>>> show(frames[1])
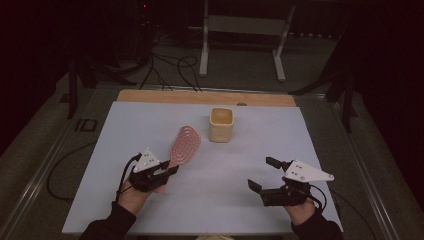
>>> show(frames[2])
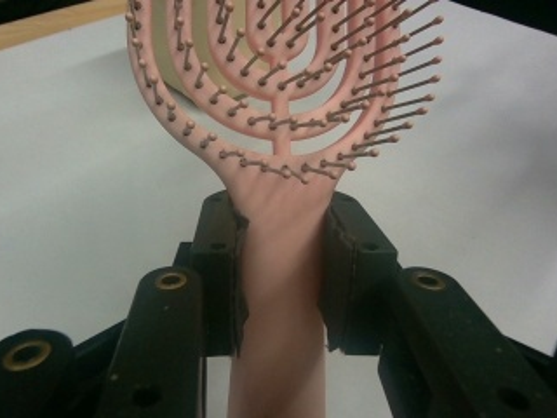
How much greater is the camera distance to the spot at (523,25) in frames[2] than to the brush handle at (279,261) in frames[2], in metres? 0.379 m
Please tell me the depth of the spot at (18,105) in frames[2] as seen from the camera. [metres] 0.266 m
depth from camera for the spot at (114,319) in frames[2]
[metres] 0.172 m
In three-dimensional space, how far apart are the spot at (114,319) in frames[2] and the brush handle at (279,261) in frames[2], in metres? 0.119 m
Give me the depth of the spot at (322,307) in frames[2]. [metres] 0.092 m
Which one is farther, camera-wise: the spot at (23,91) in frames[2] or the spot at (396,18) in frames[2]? the spot at (23,91) in frames[2]
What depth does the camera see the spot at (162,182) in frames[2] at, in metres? 0.234 m
